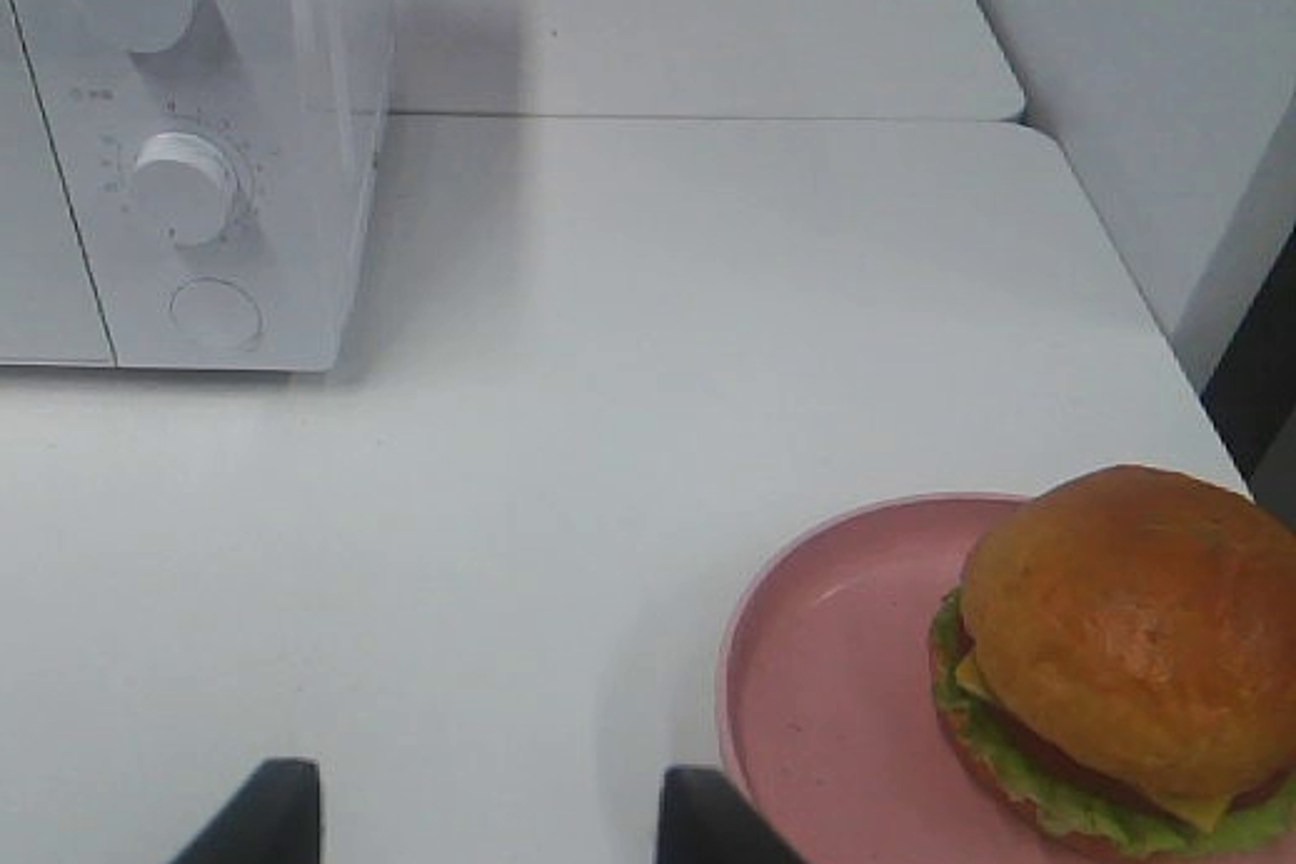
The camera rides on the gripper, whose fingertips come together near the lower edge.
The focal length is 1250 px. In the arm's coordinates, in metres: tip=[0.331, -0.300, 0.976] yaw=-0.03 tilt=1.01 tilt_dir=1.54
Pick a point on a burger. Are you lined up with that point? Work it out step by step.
Burger: pixel (1142, 628)
Spot straight below the gripper: below the image
Error right in the image ≈ 0.176 m
Error up in the image ≈ 0.132 m
Image right, in the arm's axes = (cos(yaw), sin(yaw)) = (cos(-0.03), sin(-0.03)) = (1.000, -0.030)
Image up, in the arm's axes = (-sin(yaw), cos(yaw)) = (0.030, 1.000)
Move = error right × image right + error up × image up = 0.176 × (1.000, -0.030) + 0.132 × (0.030, 1.000) = (0.180, 0.127) m
Goal = tip + move = (0.331, -0.300) + (0.180, 0.127) = (0.511, -0.173) m
Distance to move = √(0.180² + 0.127²) = 0.220 m
Lined up (within 0.02 m)? 0.220 ≥ 0.02, so no
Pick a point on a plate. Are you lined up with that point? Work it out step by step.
Plate: pixel (832, 725)
Spot straight below the gripper: below the image
Error right in the image ≈ 0.119 m
Error up in the image ≈ 0.151 m
Image right, in the arm's axes = (cos(yaw), sin(yaw)) = (cos(-0.03), sin(-0.03)) = (1.000, -0.030)
Image up, in the arm's axes = (-sin(yaw), cos(yaw)) = (0.030, 1.000)
Move = error right × image right + error up × image up = 0.119 × (1.000, -0.030) + 0.151 × (0.030, 1.000) = (0.124, 0.147) m
Goal = tip + move = (0.331, -0.300) + (0.124, 0.147) = (0.455, -0.153) m
Distance to move = √(0.124² + 0.147²) = 0.192 m
Lined up (within 0.02 m)? 0.192 ≥ 0.02, so no
